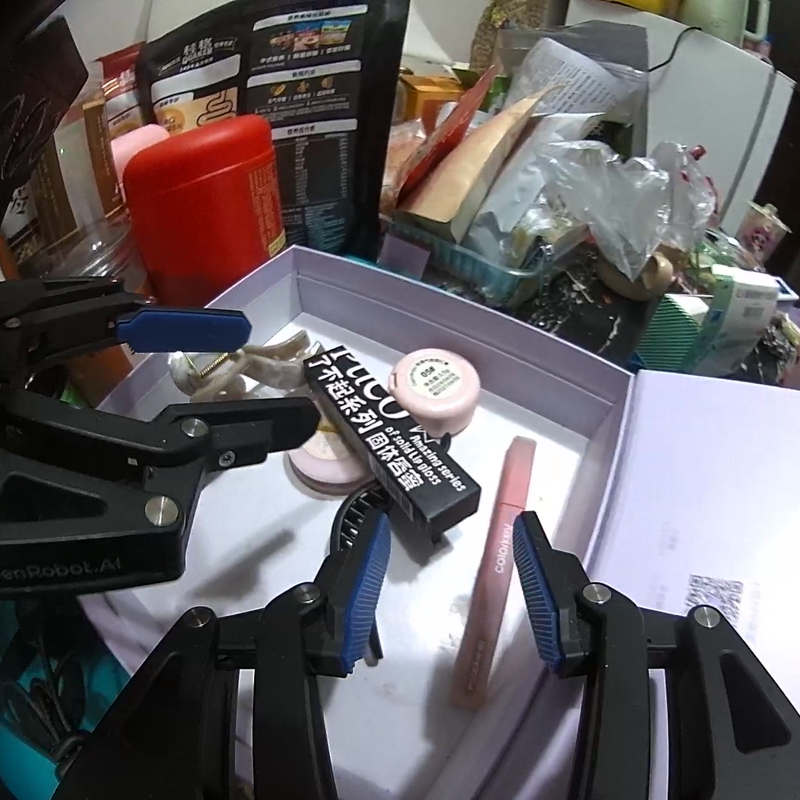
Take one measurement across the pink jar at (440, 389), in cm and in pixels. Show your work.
Real size ≈ 5.1 cm
Endpoints: (406, 354), (471, 421)
Apparent size = √((471 - 406)² + (421 - 354)²) = 93 px
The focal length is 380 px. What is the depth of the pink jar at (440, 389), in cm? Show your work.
Depth = focal length · real size / apparent size = 380 · 5.1 / 93 = 20.8 cm
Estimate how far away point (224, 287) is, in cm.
19.1
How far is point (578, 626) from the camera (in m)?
0.071
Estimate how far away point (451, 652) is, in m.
0.141
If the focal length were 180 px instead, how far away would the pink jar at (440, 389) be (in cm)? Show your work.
Depth = focal length · real size / apparent size = 180 · 5.1 / 93 = 9.9 cm
